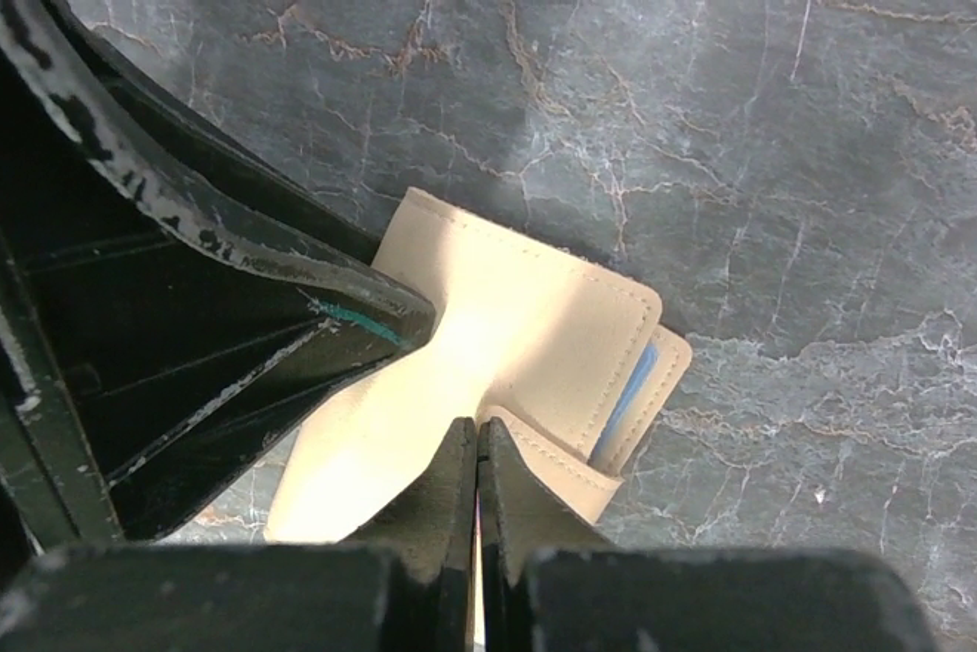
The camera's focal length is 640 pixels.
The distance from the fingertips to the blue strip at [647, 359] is 1.9 inches.
